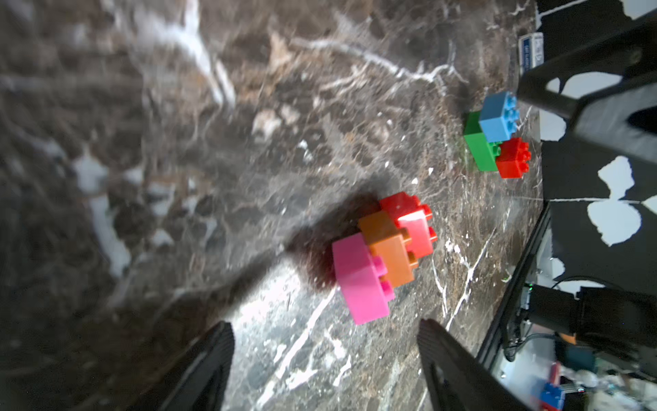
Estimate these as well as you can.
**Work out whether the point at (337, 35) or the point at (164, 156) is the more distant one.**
the point at (337, 35)

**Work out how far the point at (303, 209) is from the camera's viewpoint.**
12.9 cm

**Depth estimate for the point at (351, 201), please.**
15.2 cm

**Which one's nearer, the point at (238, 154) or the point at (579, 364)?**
the point at (238, 154)

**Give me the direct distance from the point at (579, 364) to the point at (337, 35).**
110.0 cm

